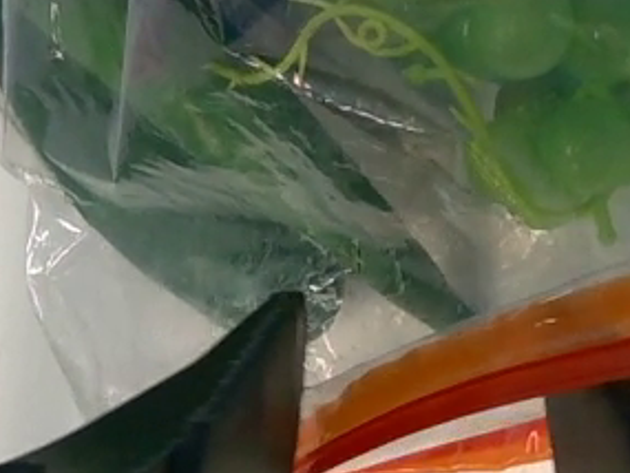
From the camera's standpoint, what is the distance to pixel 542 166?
0.16 m

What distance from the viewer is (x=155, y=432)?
9.1 cm

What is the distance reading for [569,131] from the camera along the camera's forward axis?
6.21 inches

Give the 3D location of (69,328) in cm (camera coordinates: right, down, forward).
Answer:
(-8.2, 3.1, 30.7)

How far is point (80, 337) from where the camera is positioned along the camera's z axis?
0.30 m

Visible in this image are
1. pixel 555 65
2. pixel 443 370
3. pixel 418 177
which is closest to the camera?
pixel 443 370

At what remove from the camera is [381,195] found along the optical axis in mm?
176

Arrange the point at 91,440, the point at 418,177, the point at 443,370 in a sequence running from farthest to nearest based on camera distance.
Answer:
the point at 418,177
the point at 443,370
the point at 91,440

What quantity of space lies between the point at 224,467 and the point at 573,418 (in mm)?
45

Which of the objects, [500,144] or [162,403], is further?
[500,144]

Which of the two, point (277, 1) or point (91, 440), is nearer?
point (91, 440)

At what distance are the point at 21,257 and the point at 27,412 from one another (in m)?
0.06

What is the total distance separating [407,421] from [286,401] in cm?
1.7

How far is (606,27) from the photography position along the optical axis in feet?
0.49

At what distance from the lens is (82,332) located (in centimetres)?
30.3

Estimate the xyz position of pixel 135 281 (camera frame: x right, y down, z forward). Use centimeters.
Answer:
(-5.5, 1.4, 28.0)

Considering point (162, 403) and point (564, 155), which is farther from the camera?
point (564, 155)

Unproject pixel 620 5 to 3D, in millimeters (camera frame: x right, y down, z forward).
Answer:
(55, -42, 150)

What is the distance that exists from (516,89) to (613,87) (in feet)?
0.06

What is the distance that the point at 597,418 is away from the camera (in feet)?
0.31

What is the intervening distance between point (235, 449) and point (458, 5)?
9.2 cm

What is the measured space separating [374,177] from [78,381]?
0.17 m

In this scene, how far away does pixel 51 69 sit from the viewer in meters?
0.20
